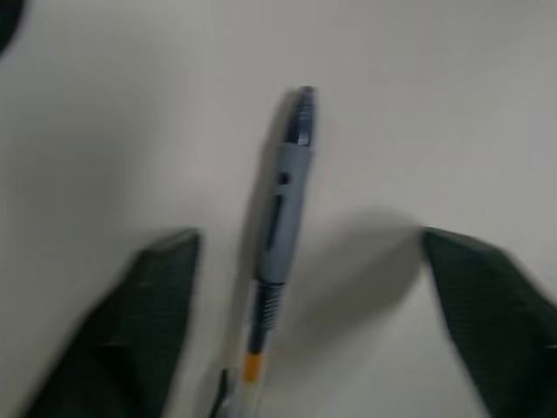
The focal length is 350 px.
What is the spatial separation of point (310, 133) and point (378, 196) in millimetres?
28

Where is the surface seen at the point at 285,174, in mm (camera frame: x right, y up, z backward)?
(2, 10, -93)

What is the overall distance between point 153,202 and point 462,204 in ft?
0.300

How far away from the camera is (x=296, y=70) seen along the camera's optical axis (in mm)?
98

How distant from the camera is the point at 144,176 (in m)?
0.102

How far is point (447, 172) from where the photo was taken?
0.327 feet

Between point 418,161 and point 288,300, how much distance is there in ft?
0.186

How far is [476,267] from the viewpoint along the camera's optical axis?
0.075 meters

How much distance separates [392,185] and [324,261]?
0.030 m

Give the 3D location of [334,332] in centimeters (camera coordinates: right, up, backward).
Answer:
(1.7, -3.8, -10.6)

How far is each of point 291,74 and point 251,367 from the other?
0.087 metres

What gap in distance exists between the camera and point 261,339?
0.101 metres

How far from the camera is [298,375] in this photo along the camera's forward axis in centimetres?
10.8

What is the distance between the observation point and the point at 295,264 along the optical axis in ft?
0.344

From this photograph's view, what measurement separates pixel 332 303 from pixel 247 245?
3.2 centimetres

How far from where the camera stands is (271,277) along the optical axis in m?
0.095

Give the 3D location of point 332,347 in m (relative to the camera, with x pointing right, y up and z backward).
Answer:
(0.016, -0.043, -0.107)

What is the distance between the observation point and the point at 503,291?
67 millimetres
